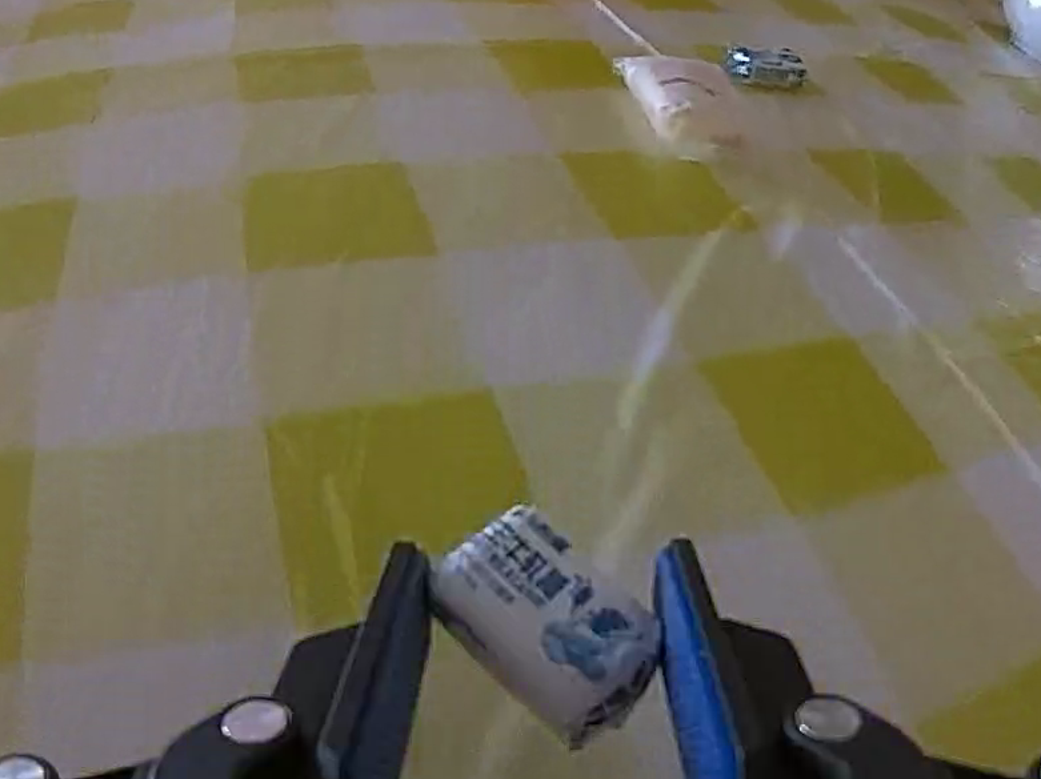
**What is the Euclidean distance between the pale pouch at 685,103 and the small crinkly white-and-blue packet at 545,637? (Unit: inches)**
9.7in

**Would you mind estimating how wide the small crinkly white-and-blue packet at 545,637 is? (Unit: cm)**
1.9cm

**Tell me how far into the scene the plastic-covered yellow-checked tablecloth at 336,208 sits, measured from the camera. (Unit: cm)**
24.8cm

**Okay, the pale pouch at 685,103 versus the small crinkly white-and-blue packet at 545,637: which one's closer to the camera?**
The small crinkly white-and-blue packet

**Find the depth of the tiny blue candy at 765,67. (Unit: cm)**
36.8cm

